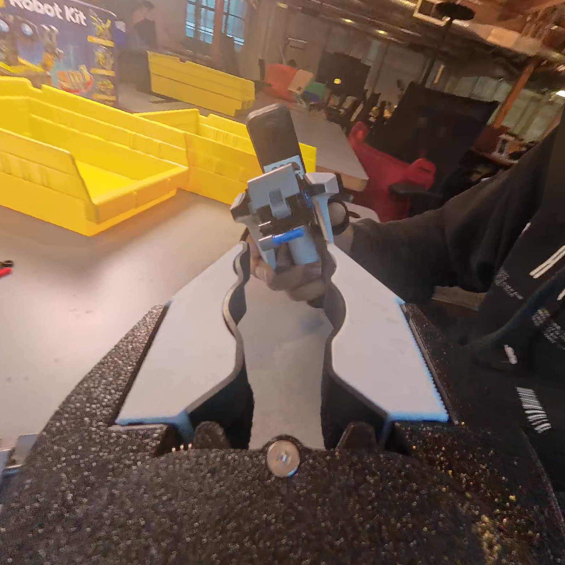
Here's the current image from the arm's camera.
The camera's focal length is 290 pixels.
What distance separates point <328, 163> from the camera? Measure in cm. Just the number. 72.3
What distance separates point <275, 408> from the camera? Measure in cm. Just the number. 23.6
What distance separates point <353, 86> from the camera? Measure in cm. Just the number. 405.8
What distance separates point <471, 353> from the camera? Measure in cm. Just the number. 25.5
What distance separates point <169, 291> from the camera? Measure in cm. Just the number. 31.4
What distance separates point <184, 441> from the camera? Measure in cm. Just the number. 6.5
Depth reading at point <204, 21>? Measure in cm. Just the number. 422.5
How far does point <275, 408> sit from point <328, 163>? Measure in cm. Just the number. 64.5
